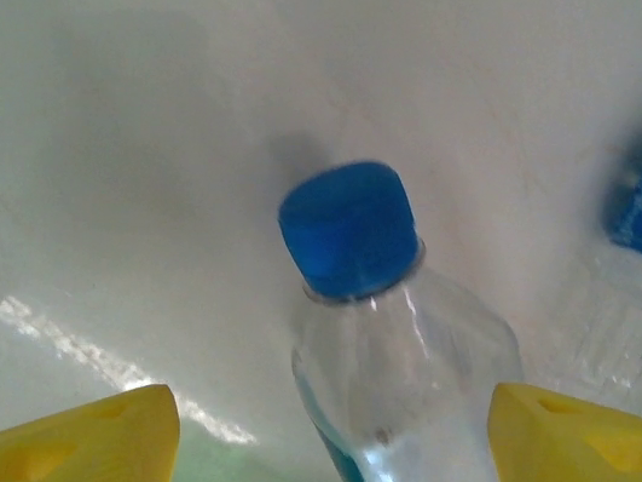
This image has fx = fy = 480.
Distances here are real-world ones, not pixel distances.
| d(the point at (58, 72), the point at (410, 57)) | 3.5 inches |
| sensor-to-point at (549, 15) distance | 5.7 inches |
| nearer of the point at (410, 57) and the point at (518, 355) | the point at (410, 57) |
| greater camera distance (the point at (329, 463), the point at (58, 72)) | the point at (329, 463) |
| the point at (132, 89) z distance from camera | 4.4 inches |
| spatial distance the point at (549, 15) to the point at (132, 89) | 4.9 inches |
